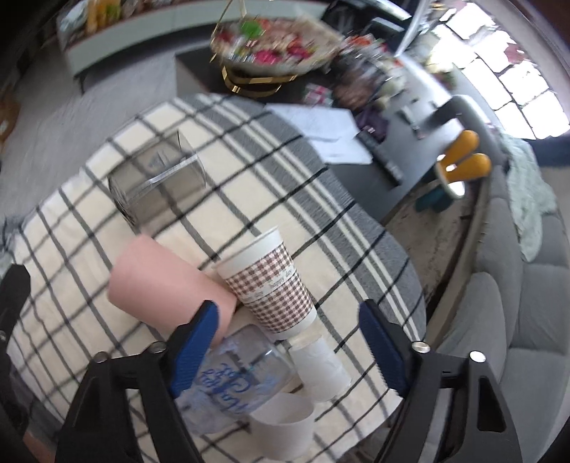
Reading the objects left to right like words in a sentence, does the checked paper cup at pixel x=270, y=285 come before or after the pink cup at pixel x=160, y=285?
(A) before
(B) after

(B)

Suppose a calibration error shifted a marker from the pink cup at pixel x=160, y=285 to the checked paper cup at pixel x=270, y=285. In which direction is the shift, left or right?
(A) right
(B) left

(A)

